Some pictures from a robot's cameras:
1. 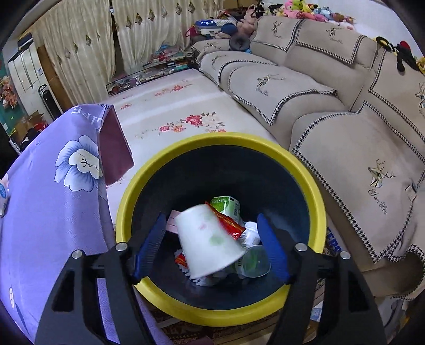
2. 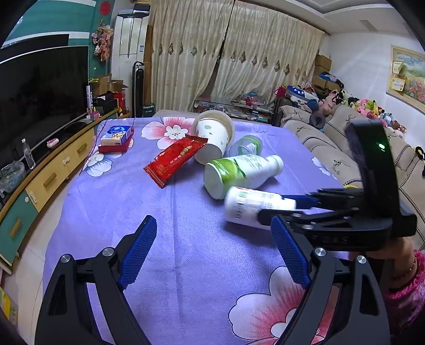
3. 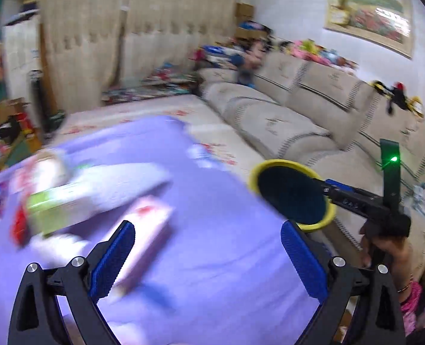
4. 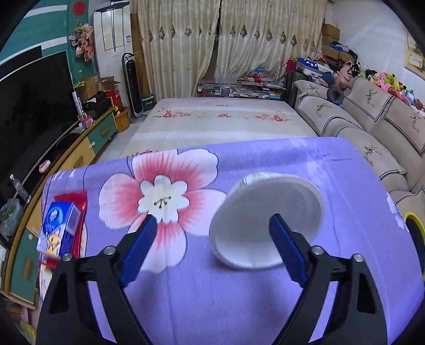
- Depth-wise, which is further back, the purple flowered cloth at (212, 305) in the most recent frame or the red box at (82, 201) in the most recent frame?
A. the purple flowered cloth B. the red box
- B
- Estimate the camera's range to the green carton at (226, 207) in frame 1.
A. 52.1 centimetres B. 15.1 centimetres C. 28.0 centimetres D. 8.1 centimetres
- C
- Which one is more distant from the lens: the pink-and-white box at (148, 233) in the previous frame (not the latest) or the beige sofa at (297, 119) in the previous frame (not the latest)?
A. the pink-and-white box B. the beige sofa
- B
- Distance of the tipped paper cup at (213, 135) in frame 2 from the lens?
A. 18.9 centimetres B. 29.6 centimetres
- B
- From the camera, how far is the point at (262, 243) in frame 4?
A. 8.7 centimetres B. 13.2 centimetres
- B
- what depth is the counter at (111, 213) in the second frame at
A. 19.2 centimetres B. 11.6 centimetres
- A
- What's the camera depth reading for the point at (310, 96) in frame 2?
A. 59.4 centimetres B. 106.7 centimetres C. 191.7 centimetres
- C
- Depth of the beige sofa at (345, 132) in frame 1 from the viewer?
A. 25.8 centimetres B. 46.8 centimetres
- B
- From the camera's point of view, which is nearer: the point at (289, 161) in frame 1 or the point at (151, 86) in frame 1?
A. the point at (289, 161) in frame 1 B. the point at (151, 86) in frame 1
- A
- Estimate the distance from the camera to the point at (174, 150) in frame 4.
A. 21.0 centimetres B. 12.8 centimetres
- A
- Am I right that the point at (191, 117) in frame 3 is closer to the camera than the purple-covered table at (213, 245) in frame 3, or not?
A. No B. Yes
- A
